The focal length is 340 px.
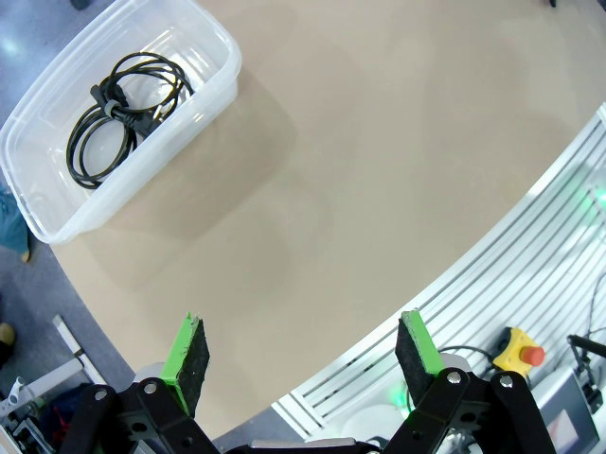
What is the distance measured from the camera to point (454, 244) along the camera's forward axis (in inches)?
17.31

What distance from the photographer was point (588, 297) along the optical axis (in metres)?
0.58

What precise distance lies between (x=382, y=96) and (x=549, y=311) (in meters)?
0.56

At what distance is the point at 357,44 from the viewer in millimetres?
438

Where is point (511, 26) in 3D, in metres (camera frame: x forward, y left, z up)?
(0.434, -0.358, 0.354)

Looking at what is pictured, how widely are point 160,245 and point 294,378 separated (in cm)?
25.9

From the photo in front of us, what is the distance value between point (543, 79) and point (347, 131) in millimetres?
366

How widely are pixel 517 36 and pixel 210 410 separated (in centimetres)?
77.9

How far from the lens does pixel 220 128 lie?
441 millimetres

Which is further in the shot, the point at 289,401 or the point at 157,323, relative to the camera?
the point at 289,401

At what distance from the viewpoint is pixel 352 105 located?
0.44m

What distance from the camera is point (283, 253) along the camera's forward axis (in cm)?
44.2

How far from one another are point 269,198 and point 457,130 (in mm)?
281

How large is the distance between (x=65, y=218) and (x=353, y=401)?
57.4 centimetres

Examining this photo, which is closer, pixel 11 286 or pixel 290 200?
pixel 290 200

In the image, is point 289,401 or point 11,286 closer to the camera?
point 289,401

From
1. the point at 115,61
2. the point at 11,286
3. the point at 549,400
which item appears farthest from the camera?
the point at 11,286

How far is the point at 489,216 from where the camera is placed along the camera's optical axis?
43.8 centimetres

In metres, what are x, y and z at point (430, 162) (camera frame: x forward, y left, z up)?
(0.438, -0.173, 0.097)

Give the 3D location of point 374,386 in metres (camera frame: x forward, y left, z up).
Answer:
(0.588, -0.133, -0.285)

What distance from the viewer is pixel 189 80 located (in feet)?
1.42

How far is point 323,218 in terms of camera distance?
44.1cm

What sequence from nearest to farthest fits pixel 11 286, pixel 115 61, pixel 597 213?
pixel 115 61
pixel 597 213
pixel 11 286
